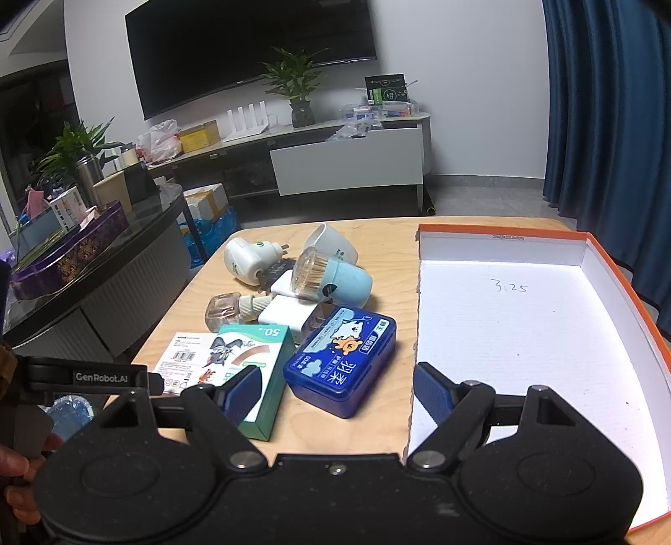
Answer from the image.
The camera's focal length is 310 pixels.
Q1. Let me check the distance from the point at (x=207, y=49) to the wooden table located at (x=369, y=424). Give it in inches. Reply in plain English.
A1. Approximately 71.5 inches.

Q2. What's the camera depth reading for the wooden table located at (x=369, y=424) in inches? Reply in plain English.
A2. Roughly 8.6 inches from the viewpoint.

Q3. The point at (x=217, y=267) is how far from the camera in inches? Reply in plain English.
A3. The camera is 17.5 inches from the point at (x=217, y=267).

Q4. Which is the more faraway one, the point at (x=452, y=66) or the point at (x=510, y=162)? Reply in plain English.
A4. Looks like the point at (x=510, y=162).

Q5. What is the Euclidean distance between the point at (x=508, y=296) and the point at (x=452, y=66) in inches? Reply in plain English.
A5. It comes to 58.7 inches.

